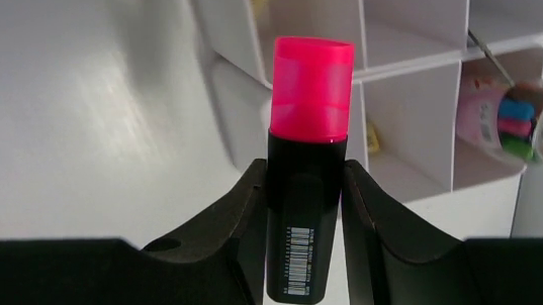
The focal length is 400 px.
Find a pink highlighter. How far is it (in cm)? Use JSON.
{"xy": [312, 67], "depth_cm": 11.5}
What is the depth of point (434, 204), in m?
0.487
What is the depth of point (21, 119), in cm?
19.9
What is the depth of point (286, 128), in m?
0.120
